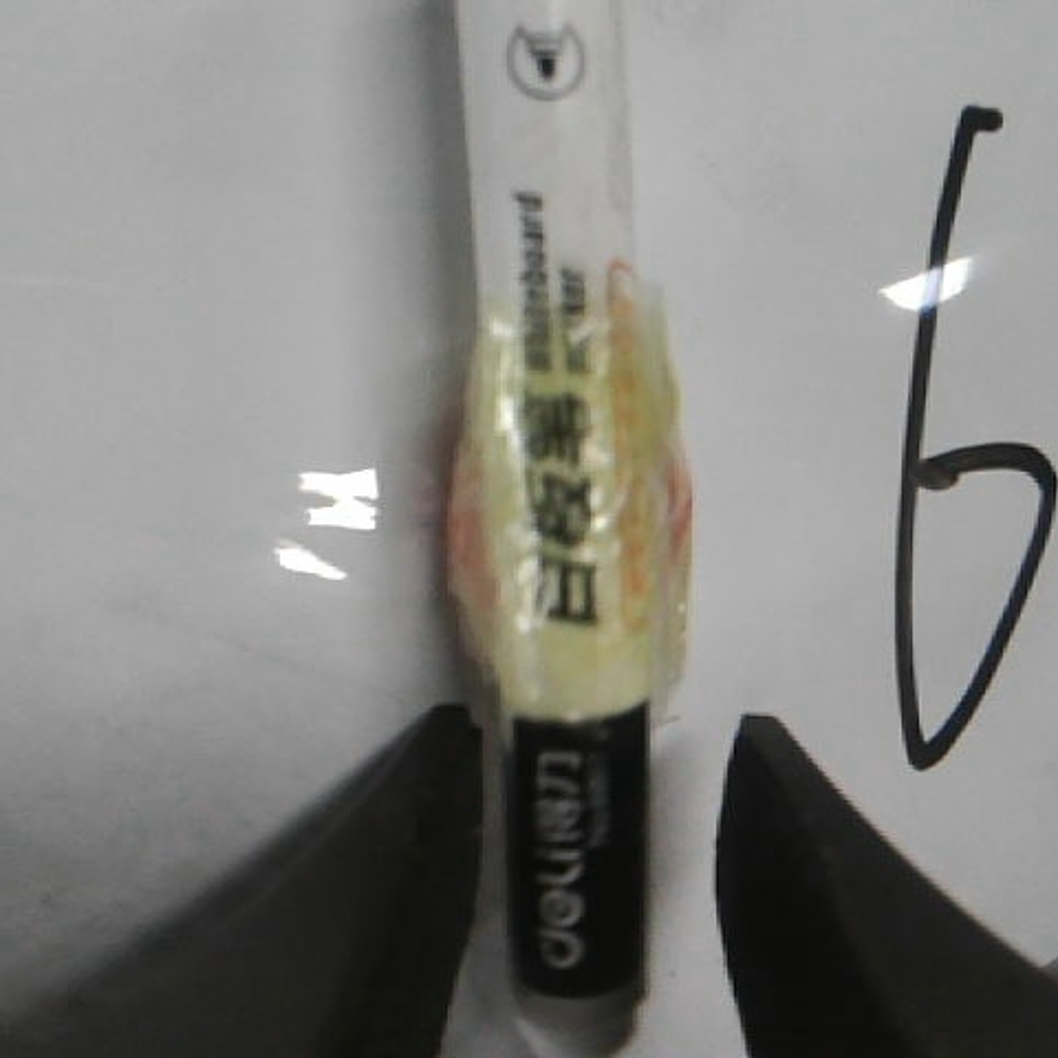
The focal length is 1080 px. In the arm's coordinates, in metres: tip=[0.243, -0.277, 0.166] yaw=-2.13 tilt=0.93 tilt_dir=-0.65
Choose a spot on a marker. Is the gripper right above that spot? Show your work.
Marker: at (569, 505)
Where the gripper would land: (594, 793)
Offset right in the image ≈ -0.008 m
Offset up in the image ≈ 0.015 m
Image right, in the arm's axes = (cos(yaw), sin(yaw)) = (cos(-2.13), sin(-2.13)) = (-0.531, -0.848)
Image up, in the arm's axes = (-sin(yaw), cos(yaw)) = (0.848, -0.531)
Move = offset right · image right + offset up · image up = -0.008 · (-0.531, -0.848) + 0.015 · (0.848, -0.531) = (0.017, -0.001) m
Goal = tip + move = (0.243, -0.277) + (0.017, -0.001) = (0.260, -0.278) m
Distance to move = √(0.017² + (-0.001)²) = 0.017 m
Lined up (within 0.02 m)? 0.017 < 0.02, so yes
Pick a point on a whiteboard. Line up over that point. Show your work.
Whiteboard: at (184, 276)
Where the gripper would land: (594, 793)
Offset right in the image ≈ -0.042 m
Offset up in the image ≈ 0.030 m
Image right, in the arm's axes = (cos(yaw), sin(yaw)) = (cos(-2.13), sin(-2.13)) = (-0.531, -0.848)
Image up, in the arm's axes = (-sin(yaw), cos(yaw)) = (0.848, -0.531)
Move = offset right · image right + offset up · image up = -0.042 · (-0.531, -0.848) + 0.030 · (0.848, -0.531) = (0.048, 0.020) m
Goal = tip + move = (0.243, -0.277) + (0.048, 0.020) = (0.291, -0.257) m
Distance to move = √(0.048² + 0.020²) = 0.052 m
Lined up before moving (within 0.02 m)? 0.052 ≥ 0.02, so no
